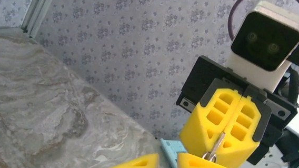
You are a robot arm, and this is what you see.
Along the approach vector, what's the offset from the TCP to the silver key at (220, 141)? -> 3.7 centimetres.
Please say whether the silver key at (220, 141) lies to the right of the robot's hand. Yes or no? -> Yes.
